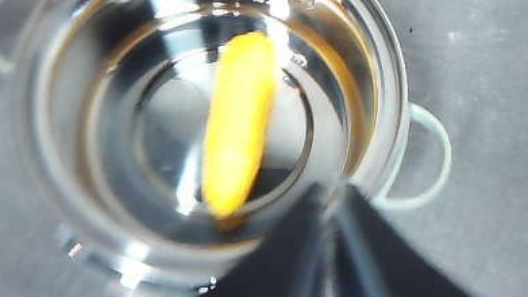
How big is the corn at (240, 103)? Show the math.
True span ≈ 14.2 cm
Edge pixels: (220, 218), (254, 32)
Span in the image = √((254 − 220)² + (218 − 32)²) = 189 px
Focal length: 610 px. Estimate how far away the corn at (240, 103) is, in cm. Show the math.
Depth = focal length × true span / span in the image = 610 × 14.2 / 189 = 45.8 cm
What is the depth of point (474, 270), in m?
0.485
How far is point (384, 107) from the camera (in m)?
0.386
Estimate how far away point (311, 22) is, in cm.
45.5
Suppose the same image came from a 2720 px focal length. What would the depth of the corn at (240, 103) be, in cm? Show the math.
Depth = focal length × true span / span in the image = 2720 × 14.2 / 189 = 204.4 cm
